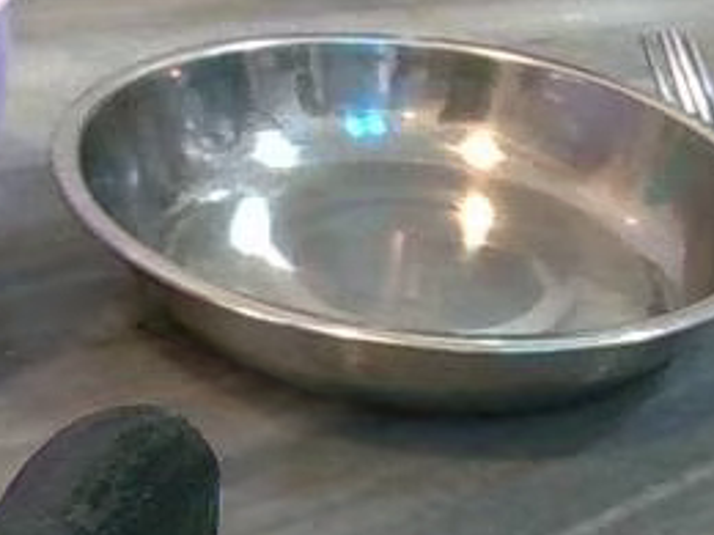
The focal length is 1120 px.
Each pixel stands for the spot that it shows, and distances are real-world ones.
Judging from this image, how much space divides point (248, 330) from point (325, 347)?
0.014 meters

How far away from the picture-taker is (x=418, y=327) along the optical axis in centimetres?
24.4

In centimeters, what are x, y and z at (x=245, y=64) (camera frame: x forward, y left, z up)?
(29.4, 2.7, 5.0)

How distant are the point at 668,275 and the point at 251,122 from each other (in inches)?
4.35

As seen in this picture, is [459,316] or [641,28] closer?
[459,316]

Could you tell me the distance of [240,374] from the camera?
9.02 inches

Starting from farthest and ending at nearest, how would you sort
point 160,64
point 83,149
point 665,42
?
point 665,42 > point 160,64 > point 83,149

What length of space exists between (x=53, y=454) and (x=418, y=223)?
193mm

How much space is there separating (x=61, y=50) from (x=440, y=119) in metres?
0.116

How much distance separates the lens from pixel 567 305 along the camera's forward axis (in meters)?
0.253

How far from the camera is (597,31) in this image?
438 millimetres

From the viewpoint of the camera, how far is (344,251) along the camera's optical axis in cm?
26.5

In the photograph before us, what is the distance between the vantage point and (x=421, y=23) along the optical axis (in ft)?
1.361

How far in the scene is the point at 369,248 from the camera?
26.7cm

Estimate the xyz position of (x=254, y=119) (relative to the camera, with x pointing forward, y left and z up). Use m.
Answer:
(0.291, 0.025, 0.036)

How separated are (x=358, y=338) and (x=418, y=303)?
0.169 feet

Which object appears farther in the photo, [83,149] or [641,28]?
[641,28]

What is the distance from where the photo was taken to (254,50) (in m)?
0.295

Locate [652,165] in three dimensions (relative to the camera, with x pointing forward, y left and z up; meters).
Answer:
(0.282, -0.075, 0.026)

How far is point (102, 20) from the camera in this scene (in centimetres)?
37.4

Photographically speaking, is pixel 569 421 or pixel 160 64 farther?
pixel 160 64

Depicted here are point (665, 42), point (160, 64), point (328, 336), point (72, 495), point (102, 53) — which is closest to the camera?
point (72, 495)
